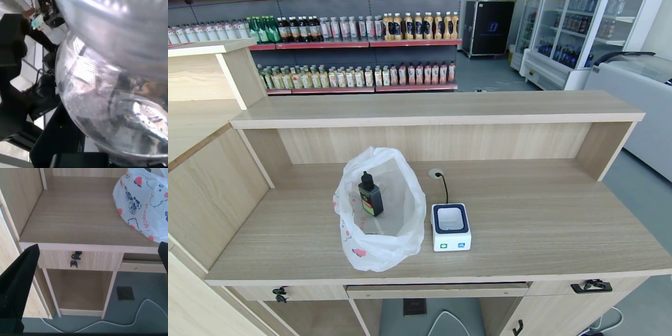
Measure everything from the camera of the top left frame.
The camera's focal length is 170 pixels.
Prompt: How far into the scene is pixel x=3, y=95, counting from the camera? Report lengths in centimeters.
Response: Close to 24.5 centimeters.

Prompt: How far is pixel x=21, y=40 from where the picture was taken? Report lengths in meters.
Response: Close to 0.208 meters.

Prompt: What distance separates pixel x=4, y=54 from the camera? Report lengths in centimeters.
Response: I'd estimate 19.9 centimeters.

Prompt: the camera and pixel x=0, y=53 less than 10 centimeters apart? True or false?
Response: false

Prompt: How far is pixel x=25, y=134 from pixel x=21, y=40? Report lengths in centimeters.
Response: approx 18.4 centimeters

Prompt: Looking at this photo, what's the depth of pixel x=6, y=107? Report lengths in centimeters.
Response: It's 27.0 centimeters away.

